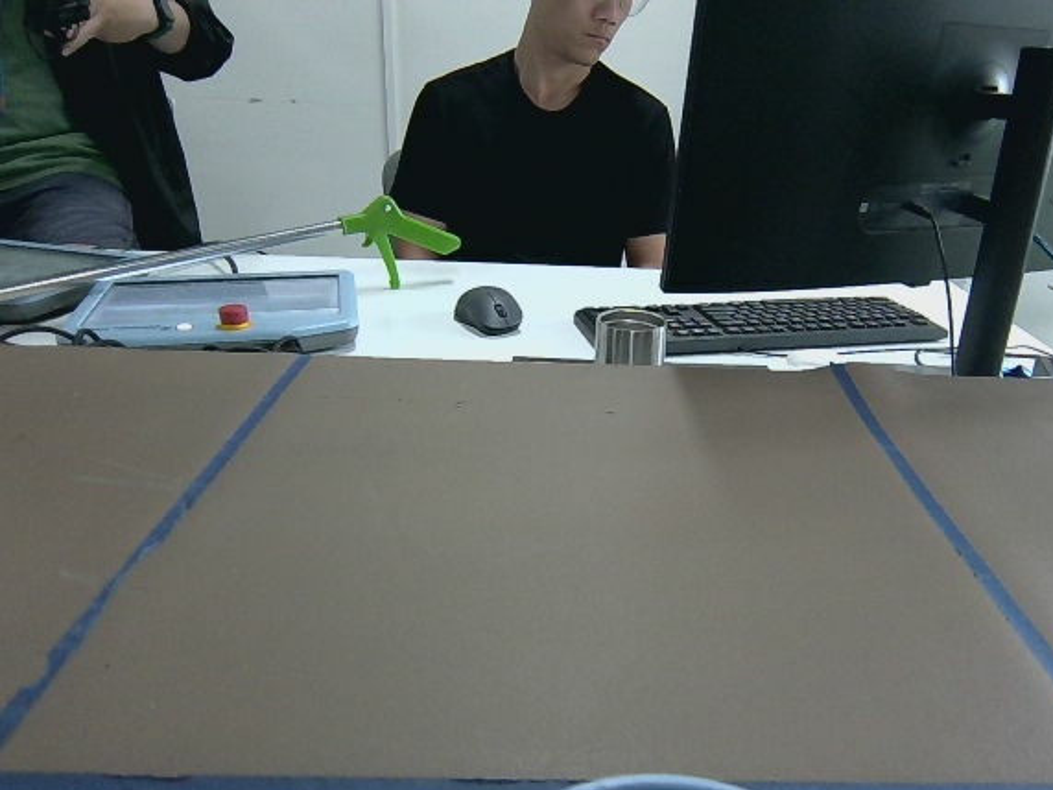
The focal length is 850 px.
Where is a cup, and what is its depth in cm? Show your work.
Position in the image: (629, 333)
Edges: (594, 336), (664, 336)
Span in the image = 664 - 594 = 70 px
Real span ≈ 5.6 cm
Depth = focal length · real span / span in the image = 850 · 5.6 / 70 = 68.0 cm
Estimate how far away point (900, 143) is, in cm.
70.4
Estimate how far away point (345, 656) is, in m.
0.34
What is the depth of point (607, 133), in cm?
142.4
